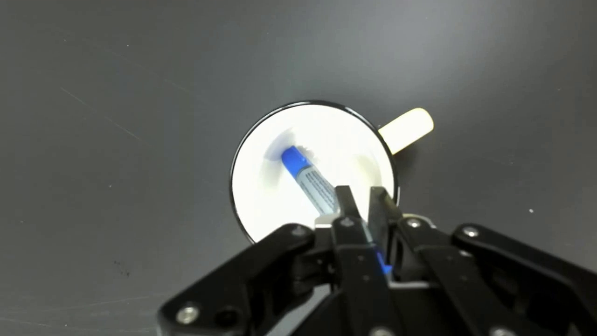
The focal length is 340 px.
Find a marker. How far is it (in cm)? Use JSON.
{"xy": [313, 184], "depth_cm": 21.3}
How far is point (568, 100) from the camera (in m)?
0.235
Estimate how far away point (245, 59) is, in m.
0.284
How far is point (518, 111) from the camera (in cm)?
24.2
